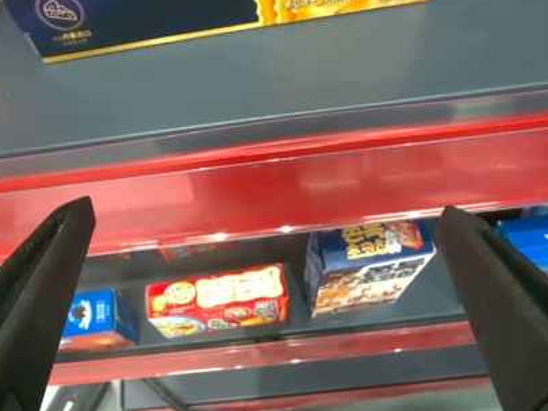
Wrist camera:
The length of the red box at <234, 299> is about 14.5 centimeters.
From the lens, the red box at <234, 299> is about 44.8 centimeters away.
